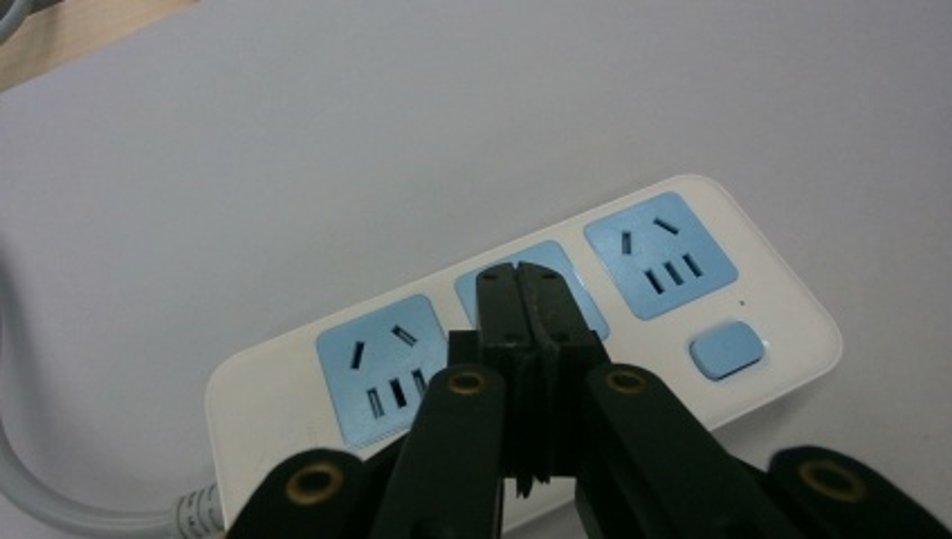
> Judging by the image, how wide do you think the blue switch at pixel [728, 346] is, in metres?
0.012 m
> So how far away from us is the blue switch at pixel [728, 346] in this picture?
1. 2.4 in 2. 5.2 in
2
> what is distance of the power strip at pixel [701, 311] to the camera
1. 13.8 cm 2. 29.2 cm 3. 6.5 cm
1
